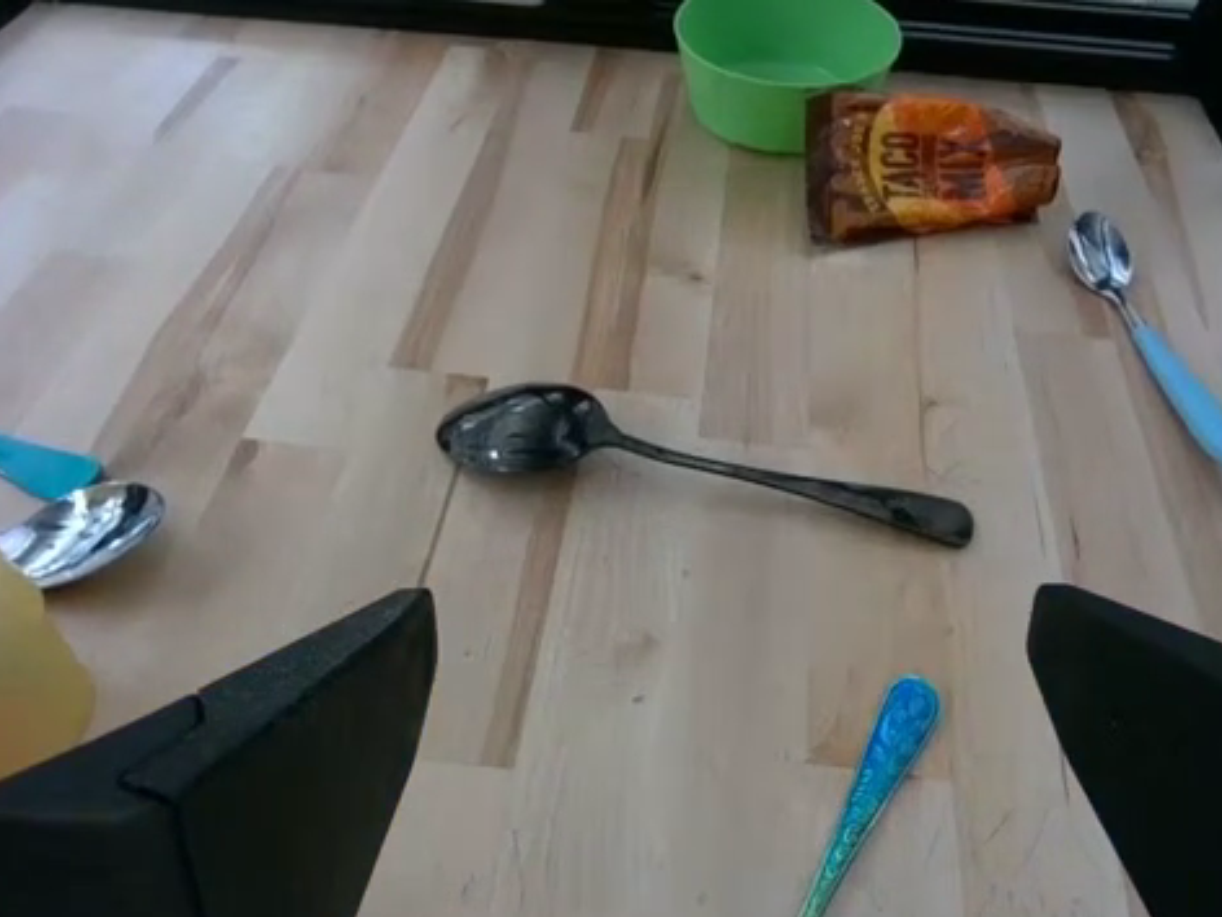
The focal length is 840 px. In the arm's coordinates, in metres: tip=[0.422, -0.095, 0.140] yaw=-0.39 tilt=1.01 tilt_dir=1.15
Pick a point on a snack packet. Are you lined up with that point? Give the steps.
Snack packet: pixel (922, 164)
Going straight down, the gripper lands at: (673, 882)
Gap right in the image ≈ 0.124 m
Gap up in the image ≈ 0.311 m
Image right, in the arm's axes = (cos(yaw), sin(yaw)) = (cos(-0.39), sin(-0.39)) = (0.925, -0.380)
Image up, in the arm's axes = (-sin(yaw), cos(yaw)) = (0.380, 0.925)
Move = gap right * image right + gap up * image up = 0.124 * (0.925, -0.380) + 0.311 * (0.380, 0.925) = (0.233, 0.241) m
New position = tip + move = (0.422, -0.095) + (0.233, 0.241) = (0.655, 0.146) m
Distance to move = sqrt(0.233^2 + 0.241^2) = 0.335 m
Lined up (within 0.02 m)? 0.335 >= 0.02, so no
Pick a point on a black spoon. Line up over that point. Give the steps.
Black spoon: pixel (526, 428)
Going straight down, the gripper lands at: (673, 882)
Gap right in the image ≈ -0.054 m
Gap up in the image ≈ 0.154 m
Image right, in the arm's axes = (cos(yaw), sin(yaw)) = (cos(-0.39), sin(-0.39)) = (0.925, -0.380)
Image up, in the arm's axes = (-sin(yaw), cos(yaw)) = (0.380, 0.925)
Move = gap right * image right + gap up * image up = -0.054 * (0.925, -0.380) + 0.154 * (0.380, 0.925) = (0.009, 0.163) m
New position = tip + move = (0.422, -0.095) + (0.009, 0.163) = (0.431, 0.068) m
Distance to move = sqrt(0.009^2 + 0.163^2) = 0.163 m
Already lined up (within 0.02 m)? 0.163 >= 0.02, so no
